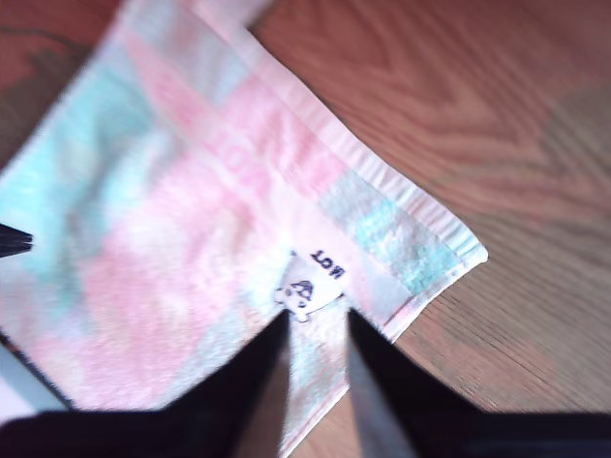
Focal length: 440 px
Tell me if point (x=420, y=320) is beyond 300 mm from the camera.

nope

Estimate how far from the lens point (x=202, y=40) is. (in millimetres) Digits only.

243

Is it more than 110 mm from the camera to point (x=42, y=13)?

yep

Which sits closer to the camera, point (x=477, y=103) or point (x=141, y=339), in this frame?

point (x=477, y=103)

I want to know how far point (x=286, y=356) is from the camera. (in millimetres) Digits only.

113

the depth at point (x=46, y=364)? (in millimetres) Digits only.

290

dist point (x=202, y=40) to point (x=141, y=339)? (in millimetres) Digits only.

179

